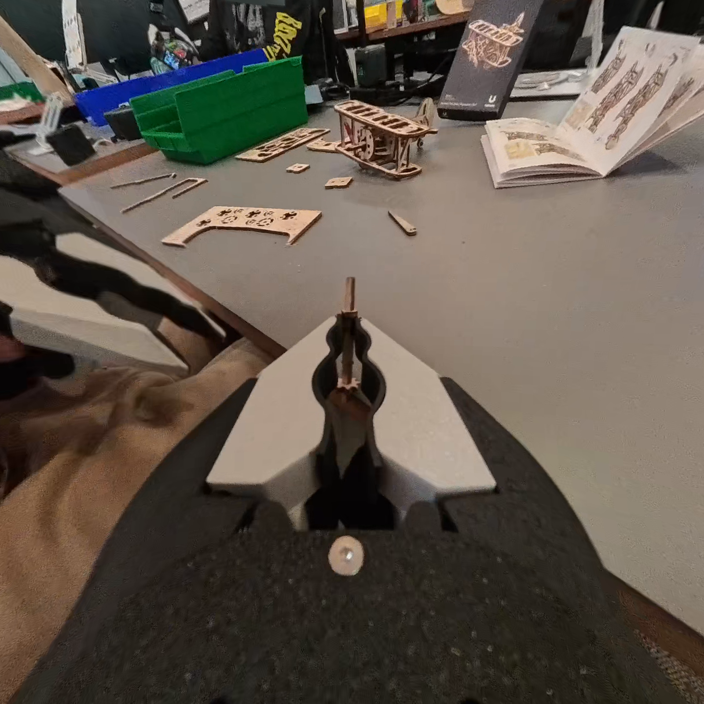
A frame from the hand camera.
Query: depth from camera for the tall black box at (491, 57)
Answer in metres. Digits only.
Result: 0.406
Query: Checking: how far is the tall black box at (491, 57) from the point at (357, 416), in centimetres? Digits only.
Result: 53.9
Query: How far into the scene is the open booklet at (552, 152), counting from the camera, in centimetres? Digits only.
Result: 28.4
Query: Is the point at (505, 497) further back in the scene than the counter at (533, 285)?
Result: No
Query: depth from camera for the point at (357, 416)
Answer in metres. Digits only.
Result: 0.159
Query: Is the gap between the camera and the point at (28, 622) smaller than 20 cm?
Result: Yes
